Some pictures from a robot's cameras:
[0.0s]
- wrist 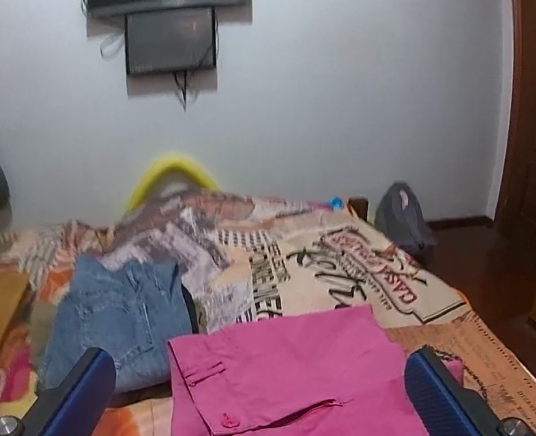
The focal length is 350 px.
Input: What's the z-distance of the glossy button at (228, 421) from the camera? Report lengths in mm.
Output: 296 millimeters
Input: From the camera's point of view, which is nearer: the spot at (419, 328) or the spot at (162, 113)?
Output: the spot at (419, 328)
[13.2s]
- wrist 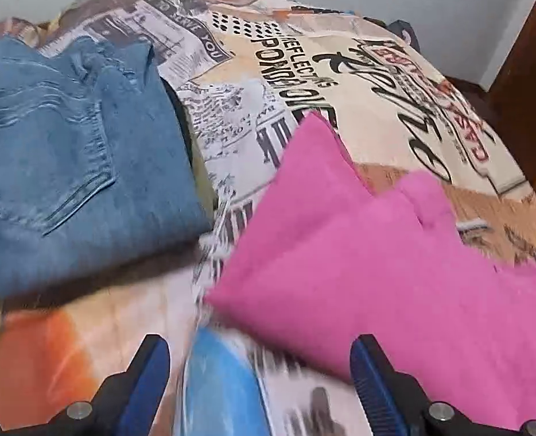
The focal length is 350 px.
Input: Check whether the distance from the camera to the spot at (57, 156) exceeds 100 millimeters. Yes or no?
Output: yes
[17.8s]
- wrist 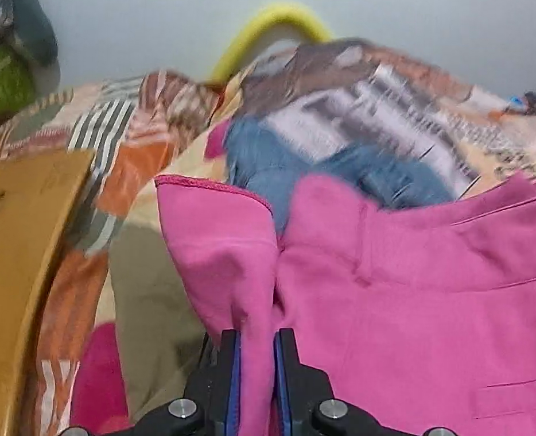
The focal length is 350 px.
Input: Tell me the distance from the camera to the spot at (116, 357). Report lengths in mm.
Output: 216 millimeters
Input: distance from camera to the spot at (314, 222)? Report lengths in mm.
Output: 142 millimeters
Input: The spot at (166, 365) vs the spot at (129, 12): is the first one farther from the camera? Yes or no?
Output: no
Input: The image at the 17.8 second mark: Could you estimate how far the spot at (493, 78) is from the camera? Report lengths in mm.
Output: 1284 millimeters
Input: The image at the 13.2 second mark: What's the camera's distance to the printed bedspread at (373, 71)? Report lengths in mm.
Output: 413 millimeters
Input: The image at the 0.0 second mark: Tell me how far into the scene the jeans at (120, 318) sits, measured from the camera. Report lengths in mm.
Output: 463 millimeters
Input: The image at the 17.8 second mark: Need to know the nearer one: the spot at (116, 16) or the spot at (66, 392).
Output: the spot at (66, 392)
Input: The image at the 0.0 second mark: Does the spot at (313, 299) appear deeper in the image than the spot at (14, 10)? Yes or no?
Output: no
